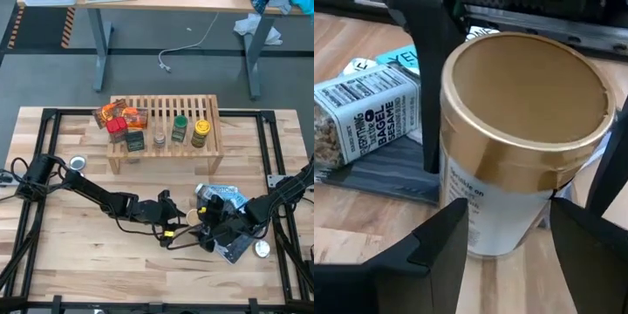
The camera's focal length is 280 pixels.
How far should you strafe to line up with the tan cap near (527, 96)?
1.1 cm to the right
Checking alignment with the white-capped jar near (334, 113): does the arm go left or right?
left
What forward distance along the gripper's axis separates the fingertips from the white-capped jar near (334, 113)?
7.1 cm
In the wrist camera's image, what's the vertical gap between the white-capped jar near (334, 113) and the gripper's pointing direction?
2.4 cm up
